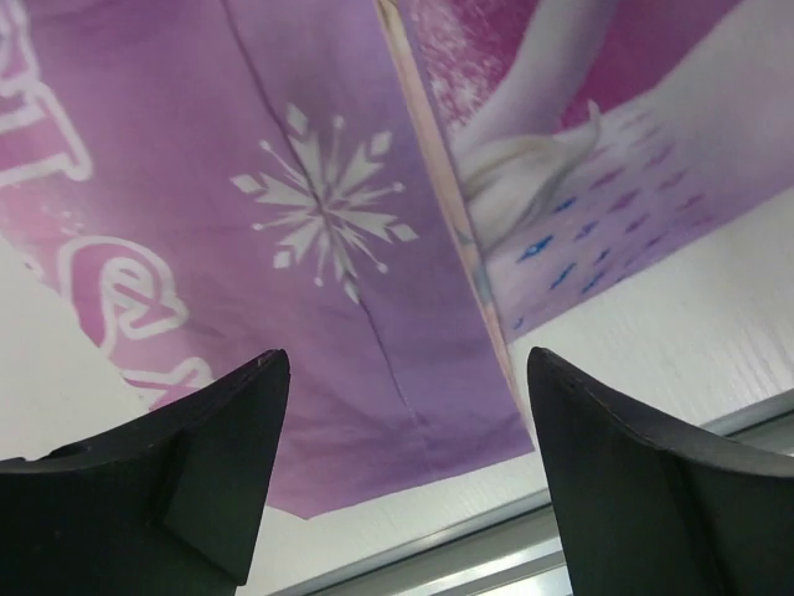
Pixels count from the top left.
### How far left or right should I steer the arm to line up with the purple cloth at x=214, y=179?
I'd say 7.8 cm left.

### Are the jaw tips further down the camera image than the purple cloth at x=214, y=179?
Yes.

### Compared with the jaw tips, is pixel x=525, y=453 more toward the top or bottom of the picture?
Pixel x=525, y=453 is closer to the bottom edge than the jaw tips.

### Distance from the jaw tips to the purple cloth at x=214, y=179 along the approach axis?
About 8.0 cm.

